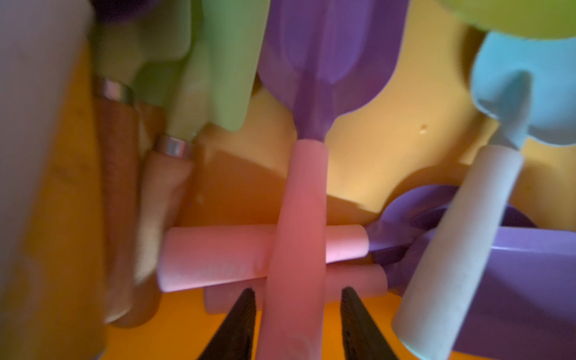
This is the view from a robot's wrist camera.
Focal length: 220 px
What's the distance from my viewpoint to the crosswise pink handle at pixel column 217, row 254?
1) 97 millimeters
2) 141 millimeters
1

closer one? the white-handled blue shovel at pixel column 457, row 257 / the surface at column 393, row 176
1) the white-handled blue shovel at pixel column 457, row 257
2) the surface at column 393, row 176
1

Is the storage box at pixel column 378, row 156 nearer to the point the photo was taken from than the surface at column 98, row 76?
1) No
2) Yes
1

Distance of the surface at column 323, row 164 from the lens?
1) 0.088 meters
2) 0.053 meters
1

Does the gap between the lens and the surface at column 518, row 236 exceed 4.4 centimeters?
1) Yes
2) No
1

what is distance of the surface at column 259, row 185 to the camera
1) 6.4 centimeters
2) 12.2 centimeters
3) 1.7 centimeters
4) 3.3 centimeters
2

